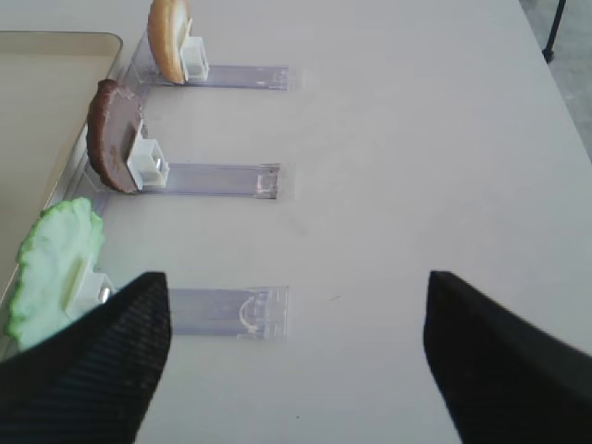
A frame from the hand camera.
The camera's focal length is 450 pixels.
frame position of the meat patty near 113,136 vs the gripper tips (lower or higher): Higher.
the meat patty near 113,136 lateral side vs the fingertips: Left.
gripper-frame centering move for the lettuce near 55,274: 0.144 meters to the left, 0.069 meters down.
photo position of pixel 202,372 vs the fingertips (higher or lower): Lower.
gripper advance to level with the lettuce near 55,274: 0.134 meters.
